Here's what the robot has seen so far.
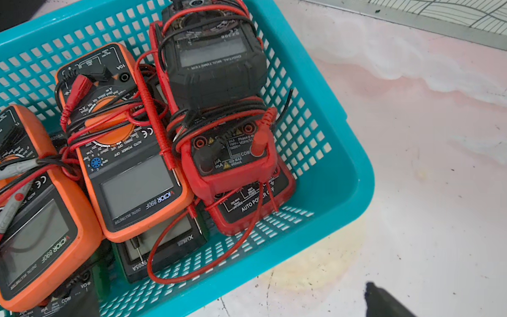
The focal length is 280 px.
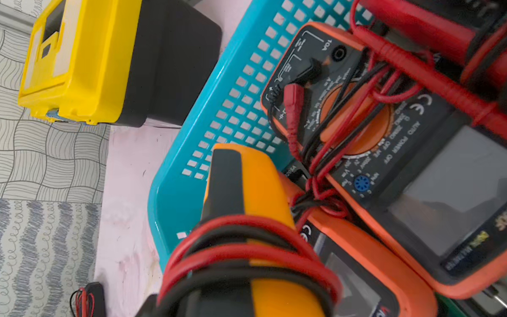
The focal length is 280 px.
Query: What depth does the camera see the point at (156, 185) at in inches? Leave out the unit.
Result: 10.3
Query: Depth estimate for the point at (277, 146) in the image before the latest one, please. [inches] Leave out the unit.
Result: 12.0
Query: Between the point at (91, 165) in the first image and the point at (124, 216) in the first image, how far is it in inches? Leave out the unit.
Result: 2.1
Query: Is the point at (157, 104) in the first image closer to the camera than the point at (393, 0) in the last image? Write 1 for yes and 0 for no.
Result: 0
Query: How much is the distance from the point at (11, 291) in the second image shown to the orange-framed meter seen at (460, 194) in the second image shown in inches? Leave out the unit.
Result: 27.3
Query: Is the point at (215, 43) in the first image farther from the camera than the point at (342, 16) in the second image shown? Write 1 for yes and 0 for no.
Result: 0
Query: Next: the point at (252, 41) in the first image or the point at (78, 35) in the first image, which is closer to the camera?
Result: point at (252, 41) in the first image
